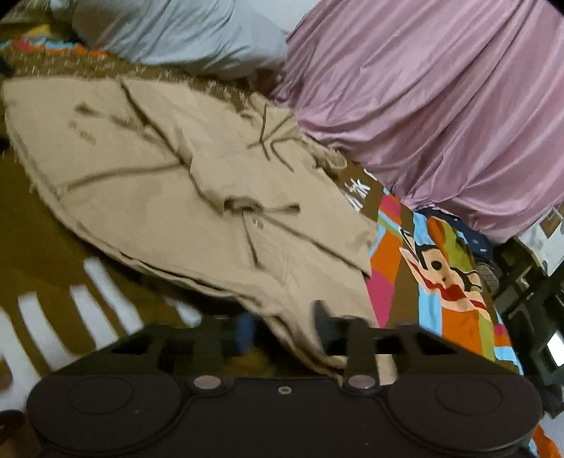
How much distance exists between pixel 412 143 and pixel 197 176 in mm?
1139

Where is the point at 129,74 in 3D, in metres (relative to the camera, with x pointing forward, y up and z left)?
(0.471, 0.425, 0.390)

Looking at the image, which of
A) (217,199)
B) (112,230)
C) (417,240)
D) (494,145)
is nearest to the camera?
(112,230)

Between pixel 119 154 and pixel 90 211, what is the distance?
10.1cm

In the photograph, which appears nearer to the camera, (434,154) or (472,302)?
(472,302)

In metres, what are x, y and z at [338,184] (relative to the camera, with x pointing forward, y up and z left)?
(0.661, 0.154, -0.138)

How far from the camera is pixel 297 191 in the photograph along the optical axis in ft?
1.427

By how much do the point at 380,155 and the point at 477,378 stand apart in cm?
126.9

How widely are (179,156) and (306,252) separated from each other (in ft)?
0.664

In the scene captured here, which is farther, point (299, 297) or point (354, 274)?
point (354, 274)

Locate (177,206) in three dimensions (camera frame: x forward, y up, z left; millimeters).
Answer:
(237, 35, 103)

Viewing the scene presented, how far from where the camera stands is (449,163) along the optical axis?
3.605ft

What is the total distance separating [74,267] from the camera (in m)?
0.127

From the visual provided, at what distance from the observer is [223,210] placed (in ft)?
0.894

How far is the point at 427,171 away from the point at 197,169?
120.0 centimetres

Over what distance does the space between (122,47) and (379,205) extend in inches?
37.72

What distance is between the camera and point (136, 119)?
315mm

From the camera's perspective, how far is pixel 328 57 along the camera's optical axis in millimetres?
1025

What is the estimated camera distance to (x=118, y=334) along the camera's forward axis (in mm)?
118

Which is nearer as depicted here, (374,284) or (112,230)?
(112,230)

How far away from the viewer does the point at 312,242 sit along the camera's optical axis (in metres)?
0.341

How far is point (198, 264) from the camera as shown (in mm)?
200

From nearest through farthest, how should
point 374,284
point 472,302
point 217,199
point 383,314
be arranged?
1. point 217,199
2. point 383,314
3. point 374,284
4. point 472,302
